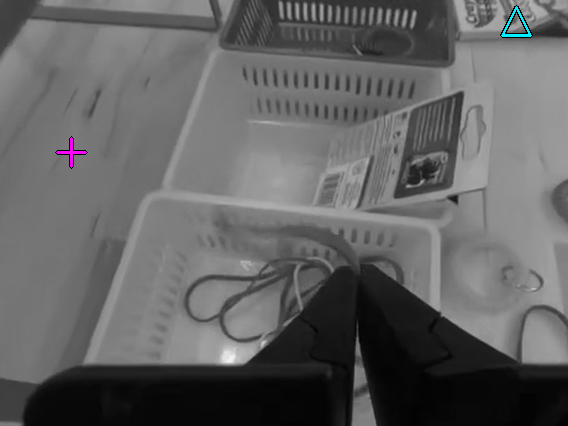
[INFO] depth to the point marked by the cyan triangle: 319 millimetres
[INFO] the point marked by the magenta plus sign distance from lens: 313 millimetres
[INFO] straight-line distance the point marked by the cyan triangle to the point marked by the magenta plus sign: 374 millimetres
